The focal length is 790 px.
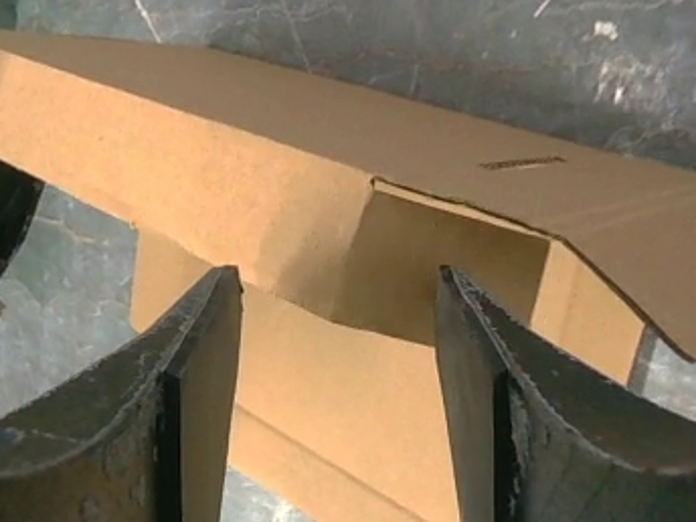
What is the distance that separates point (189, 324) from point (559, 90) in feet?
0.611

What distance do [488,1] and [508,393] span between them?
21.1 centimetres

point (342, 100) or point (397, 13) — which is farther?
point (397, 13)

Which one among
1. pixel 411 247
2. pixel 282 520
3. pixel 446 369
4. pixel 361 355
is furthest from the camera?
pixel 282 520

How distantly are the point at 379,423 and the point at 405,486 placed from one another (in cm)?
2.6

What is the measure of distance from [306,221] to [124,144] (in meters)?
0.059

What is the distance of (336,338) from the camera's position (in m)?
0.332

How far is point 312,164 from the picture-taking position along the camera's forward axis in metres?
0.157

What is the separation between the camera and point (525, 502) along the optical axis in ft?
0.257

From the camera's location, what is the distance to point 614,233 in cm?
14.9

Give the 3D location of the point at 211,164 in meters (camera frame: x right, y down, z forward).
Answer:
(-0.030, -0.021, 0.172)

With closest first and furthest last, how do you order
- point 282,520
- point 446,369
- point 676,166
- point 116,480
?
point 116,480 → point 446,369 → point 676,166 → point 282,520

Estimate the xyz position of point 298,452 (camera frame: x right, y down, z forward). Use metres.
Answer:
(-0.022, 0.083, 0.354)

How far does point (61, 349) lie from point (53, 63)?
29.8 centimetres

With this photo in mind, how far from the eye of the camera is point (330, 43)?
12.39 inches

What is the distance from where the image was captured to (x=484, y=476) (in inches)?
3.93

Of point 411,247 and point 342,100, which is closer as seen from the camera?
point 411,247

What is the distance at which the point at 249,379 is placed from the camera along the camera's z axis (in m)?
0.368

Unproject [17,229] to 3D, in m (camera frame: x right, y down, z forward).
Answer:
(-0.124, -0.012, 0.297)

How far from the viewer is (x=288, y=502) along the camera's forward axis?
1.191 feet

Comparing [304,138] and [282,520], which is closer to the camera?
[304,138]

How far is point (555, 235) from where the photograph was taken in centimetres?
13.5

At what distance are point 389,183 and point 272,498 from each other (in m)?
0.268
